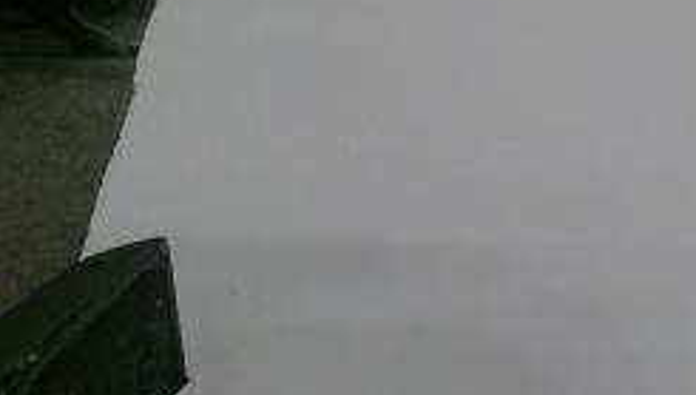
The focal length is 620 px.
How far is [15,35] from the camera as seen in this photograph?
1470mm

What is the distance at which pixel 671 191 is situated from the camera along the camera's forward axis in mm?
215

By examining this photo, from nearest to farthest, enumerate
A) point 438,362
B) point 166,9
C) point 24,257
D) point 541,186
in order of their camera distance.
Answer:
point 438,362
point 541,186
point 166,9
point 24,257

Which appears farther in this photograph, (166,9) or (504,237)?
(166,9)

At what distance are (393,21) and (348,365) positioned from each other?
17.3cm

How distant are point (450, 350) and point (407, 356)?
0.01 m

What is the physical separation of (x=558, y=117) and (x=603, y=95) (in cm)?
2.9

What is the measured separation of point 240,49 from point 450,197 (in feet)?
0.37

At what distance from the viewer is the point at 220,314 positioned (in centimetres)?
18.1

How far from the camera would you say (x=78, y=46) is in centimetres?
142.9

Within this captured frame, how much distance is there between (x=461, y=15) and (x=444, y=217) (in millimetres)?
127

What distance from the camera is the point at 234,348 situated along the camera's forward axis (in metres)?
0.17

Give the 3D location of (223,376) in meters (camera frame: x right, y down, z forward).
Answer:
(-0.033, 0.049, 0.168)

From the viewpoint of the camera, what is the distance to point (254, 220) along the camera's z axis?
205 millimetres

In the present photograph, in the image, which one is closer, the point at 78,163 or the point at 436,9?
the point at 436,9

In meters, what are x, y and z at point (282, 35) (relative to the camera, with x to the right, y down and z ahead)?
(-0.027, -0.069, 0.275)

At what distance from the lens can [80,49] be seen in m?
1.44

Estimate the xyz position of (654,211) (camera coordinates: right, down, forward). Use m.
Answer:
(0.109, 0.005, 0.208)

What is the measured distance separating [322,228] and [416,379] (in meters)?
0.06

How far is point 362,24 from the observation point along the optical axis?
0.930 feet

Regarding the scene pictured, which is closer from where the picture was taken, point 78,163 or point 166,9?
point 166,9

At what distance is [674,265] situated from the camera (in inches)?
7.57

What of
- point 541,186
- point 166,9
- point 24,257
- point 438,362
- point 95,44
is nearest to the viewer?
point 438,362
